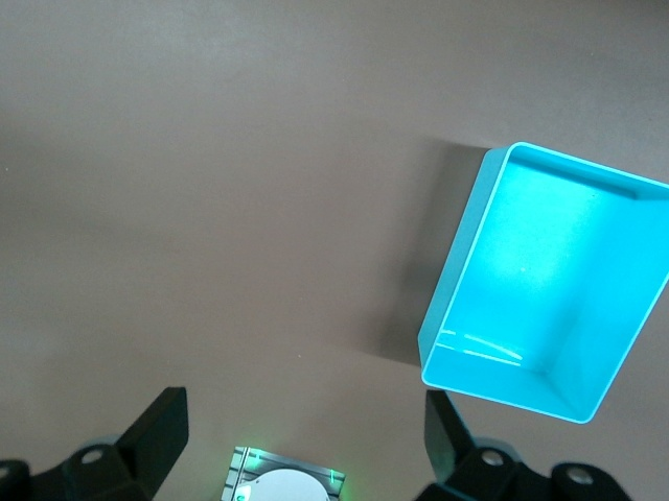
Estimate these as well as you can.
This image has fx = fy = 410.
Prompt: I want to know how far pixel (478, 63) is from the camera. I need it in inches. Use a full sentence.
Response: The distance between the camera and pixel (478, 63) comes out to 20.2 inches.

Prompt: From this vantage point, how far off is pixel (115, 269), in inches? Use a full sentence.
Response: Looking through the camera, pixel (115, 269) is about 23.8 inches away.

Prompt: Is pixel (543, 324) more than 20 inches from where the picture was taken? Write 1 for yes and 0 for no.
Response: 1

